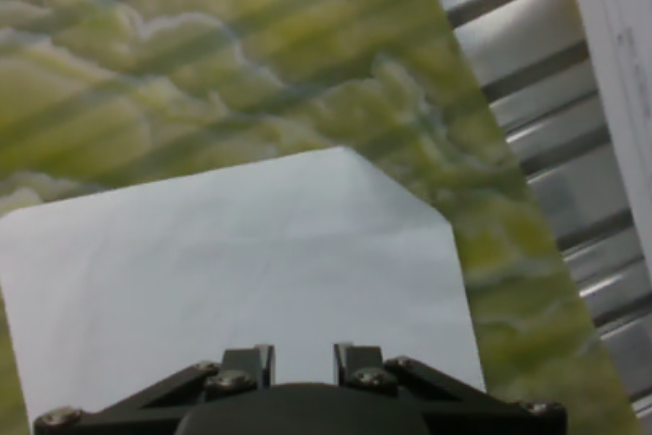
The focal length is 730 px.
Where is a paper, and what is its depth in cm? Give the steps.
Location: (284, 252)
Endpoints: (3, 294), (458, 265)
Span in pixels = √((458 − 3)² + (294 − 265)²) = 456 px
Physical span ≈ 21.3 cm
Depth = focal length × physical span / span in pixels = 730 × 21.3 / 456 = 34.1 cm
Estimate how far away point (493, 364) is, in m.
0.342
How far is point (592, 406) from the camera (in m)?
0.341
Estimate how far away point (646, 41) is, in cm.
30.2
